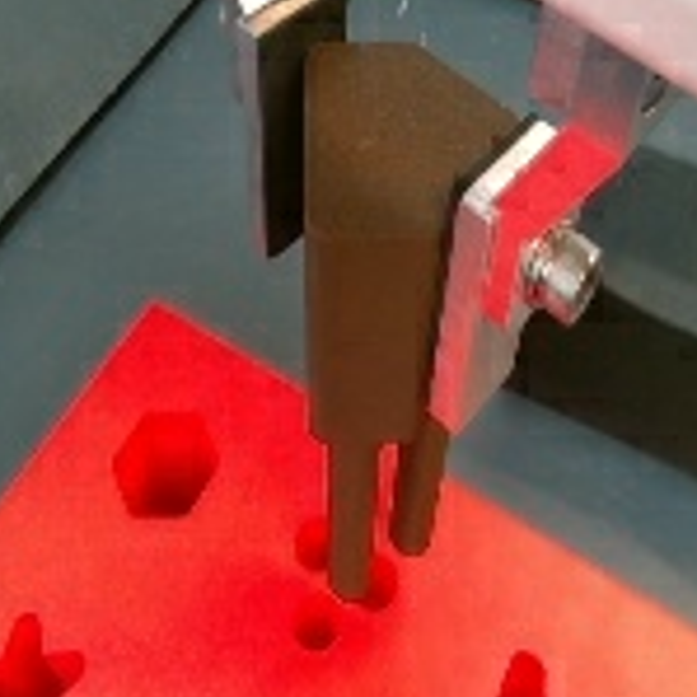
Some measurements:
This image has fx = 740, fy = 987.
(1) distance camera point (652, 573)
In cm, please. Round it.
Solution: Roughly 28 centimetres from the viewpoint.
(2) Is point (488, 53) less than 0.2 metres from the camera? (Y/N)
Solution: N
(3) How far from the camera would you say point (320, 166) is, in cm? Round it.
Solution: I'd estimate 12 centimetres.
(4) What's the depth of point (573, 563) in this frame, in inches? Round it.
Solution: Depth: 9 inches.
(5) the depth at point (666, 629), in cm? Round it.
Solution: It's 22 centimetres away.
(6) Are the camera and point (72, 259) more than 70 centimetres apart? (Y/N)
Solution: N
